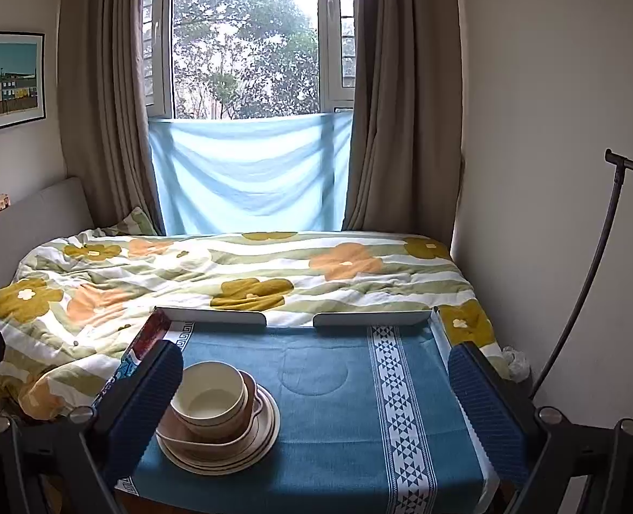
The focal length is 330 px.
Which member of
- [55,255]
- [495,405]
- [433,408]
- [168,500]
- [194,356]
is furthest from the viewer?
[55,255]

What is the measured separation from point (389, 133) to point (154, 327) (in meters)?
1.422

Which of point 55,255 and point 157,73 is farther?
point 157,73

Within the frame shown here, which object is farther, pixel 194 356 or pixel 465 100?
pixel 465 100

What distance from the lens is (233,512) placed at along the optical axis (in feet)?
1.208

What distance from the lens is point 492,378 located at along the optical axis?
0.101 meters

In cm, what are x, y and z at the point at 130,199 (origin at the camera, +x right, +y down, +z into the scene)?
(-109.5, -33.9, 172.3)

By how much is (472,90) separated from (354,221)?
3.081 feet

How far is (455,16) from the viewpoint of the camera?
4.296 ft

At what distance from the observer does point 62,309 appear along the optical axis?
0.917m

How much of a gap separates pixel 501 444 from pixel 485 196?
4.708 feet

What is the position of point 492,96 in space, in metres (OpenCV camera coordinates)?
(0.761, -0.688, 1.166)

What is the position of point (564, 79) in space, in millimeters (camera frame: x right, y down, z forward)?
(727, -518, 662)

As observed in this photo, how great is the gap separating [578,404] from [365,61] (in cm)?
173.1

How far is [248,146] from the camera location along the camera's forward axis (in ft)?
5.682

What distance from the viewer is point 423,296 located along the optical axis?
1.118 m

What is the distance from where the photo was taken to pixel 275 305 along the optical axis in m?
1.087

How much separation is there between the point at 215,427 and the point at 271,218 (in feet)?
5.037

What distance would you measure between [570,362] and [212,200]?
1.815 m

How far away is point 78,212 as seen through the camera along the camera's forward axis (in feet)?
5.014

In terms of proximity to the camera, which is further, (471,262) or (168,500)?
(471,262)

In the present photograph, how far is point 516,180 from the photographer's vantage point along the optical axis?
1.041 m

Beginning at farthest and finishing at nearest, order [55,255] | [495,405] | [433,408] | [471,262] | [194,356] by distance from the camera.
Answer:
1. [471,262]
2. [55,255]
3. [194,356]
4. [433,408]
5. [495,405]
